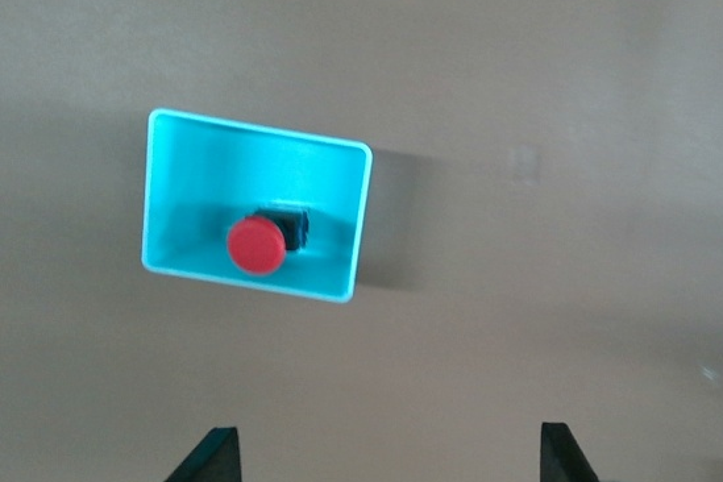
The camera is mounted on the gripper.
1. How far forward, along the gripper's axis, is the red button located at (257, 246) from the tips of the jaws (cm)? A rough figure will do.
About 18 cm
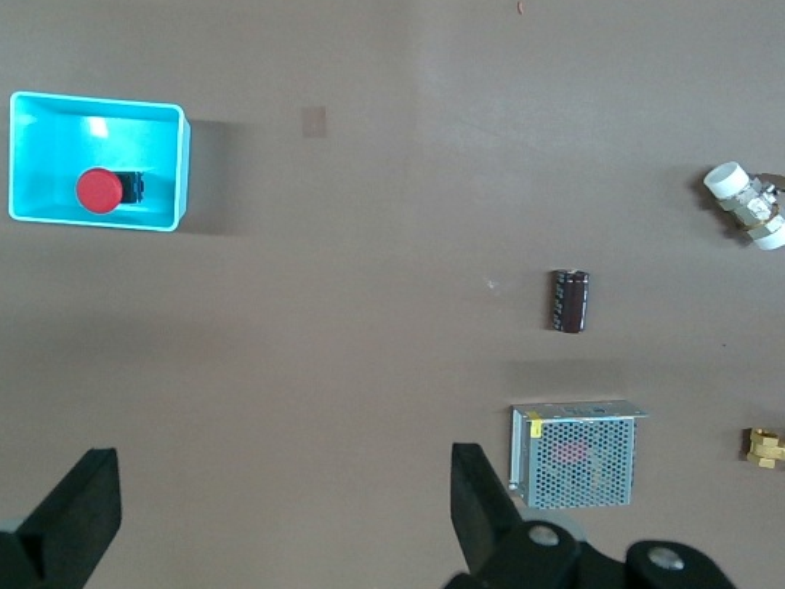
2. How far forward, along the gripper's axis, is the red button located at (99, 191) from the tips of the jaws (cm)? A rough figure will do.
About 32 cm
